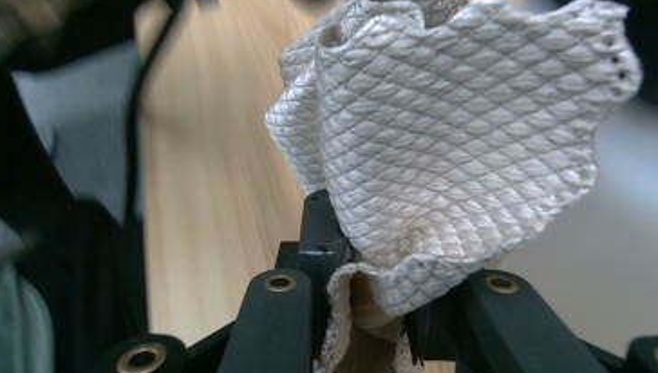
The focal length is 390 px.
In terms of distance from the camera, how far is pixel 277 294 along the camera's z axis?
6.8 centimetres

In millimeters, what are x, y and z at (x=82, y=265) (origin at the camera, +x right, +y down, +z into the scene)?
(-175, 56, 277)

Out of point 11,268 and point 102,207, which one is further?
point 102,207

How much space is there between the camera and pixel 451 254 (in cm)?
6.7

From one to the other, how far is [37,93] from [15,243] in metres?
1.700

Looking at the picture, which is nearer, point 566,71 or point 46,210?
point 566,71

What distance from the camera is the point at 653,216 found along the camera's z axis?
0.180m

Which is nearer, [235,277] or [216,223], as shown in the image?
[235,277]

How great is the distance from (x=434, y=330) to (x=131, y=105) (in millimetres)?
296

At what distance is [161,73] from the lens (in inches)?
13.01

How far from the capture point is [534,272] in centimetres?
17.4

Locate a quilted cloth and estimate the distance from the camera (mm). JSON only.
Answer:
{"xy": [456, 131], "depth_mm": 61}

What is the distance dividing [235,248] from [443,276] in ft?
0.523

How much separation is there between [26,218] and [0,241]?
0.042m

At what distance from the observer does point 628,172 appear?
0.642 feet

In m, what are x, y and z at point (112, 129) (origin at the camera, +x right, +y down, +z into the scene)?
(-0.758, -0.200, 1.384)

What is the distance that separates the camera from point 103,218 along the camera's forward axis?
32.7cm

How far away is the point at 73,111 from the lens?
1.507 metres
